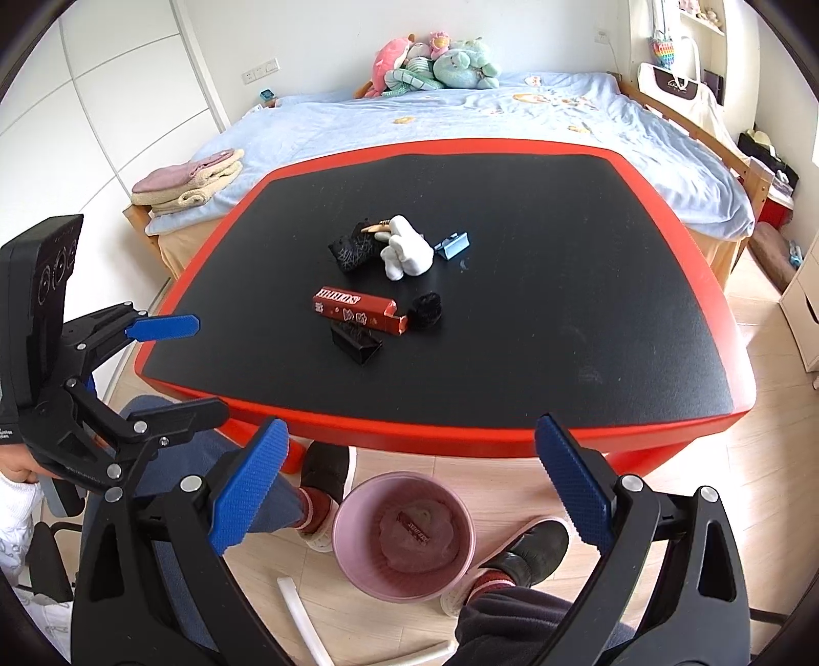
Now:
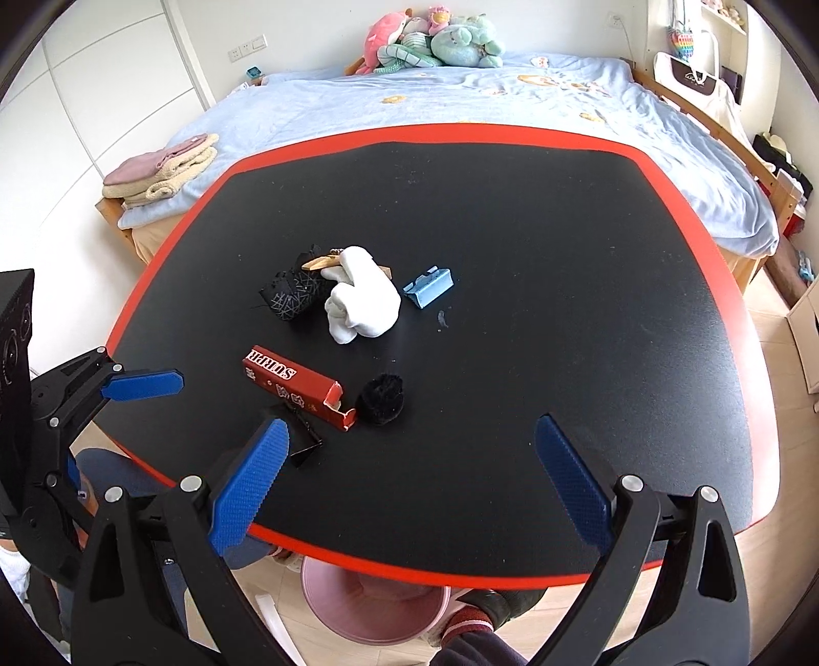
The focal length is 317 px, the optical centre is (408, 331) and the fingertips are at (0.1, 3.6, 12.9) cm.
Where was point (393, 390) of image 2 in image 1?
[435, 300]
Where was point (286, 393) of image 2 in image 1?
[352, 315]
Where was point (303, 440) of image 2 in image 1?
[368, 341]
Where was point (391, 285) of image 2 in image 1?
[426, 243]
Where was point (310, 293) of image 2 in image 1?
[366, 251]
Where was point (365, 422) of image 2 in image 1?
[412, 330]
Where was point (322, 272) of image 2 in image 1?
[375, 235]
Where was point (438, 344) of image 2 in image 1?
[462, 281]
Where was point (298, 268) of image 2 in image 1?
[357, 233]
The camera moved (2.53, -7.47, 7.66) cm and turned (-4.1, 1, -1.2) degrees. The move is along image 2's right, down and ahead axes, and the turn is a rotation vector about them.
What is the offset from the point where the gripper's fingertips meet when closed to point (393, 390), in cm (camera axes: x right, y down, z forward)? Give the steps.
Same point in image 1: (435, 300)
Lens distortion: small
With the camera's turn undone = (435, 300) rotated by (4.1, -1, 1.2) degrees = (431, 277)
Disparity in y = 277 − 390 = -113 px
Pixels from centre = 277 − 331 = -54 px
Depth = (focal length × move down − pixels from centre × move ahead) ÷ disparity = (317 × (-7.47) − (-54) × 7.66) ÷ (-113) = (-2367.99 − (-413.64)) ÷ (-113) = -1954.35 ÷ (-113) = 17.3 cm
Right of the camera = (x − centre x) × depth ÷ focal length = (393 − 408) × 17.3 ÷ 317 = -0.8 cm
Down from the camera = (y − centre y) × depth ÷ focal length = (390 − 331) × 17.3 ÷ 317 = 3.2 cm
Offset = (right, down, depth) − fingertips = (-0.8, 3.2, 17.3) − (0.1, 3.6, 12.9) = (-0.9, -0.4, 4.4) cm
Is that point where the fingertips would close? no
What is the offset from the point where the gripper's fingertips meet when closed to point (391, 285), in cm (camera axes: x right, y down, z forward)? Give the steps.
Same point in image 1: (426, 243)
Lens distortion: small
With the camera's turn undone = (426, 243) rotated by (4.1, -1, 1.2) degrees = (423, 218)
Disparity in y = 218 − 285 = -67 px
Pixels from centre = 218 − 331 = -113 px
Depth = (focal length × move down − pixels from centre × move ahead) ÷ disparity = (317 × (-7.47) − (-113) × 7.66) ÷ (-67) = (-2367.99 − (-865.58)) ÷ (-67) = -1502.41 ÷ (-67) = 22.4 cm
Right of the camera = (x − centre x) × depth ÷ focal length = (391 − 408) × 22.4 ÷ 317 = -1.2 cm
Down from the camera = (y − centre y) × depth ÷ focal length = (285 − 331) × 22.4 ÷ 317 = -3.3 cm
Offset = (right, down, depth) − fingertips = (-1.2, -3.3, 22.4) − (0.1, 3.6, 12.9) = (-1.3, -6.9, 9.5) cm
Is that point where the fingertips would close? no
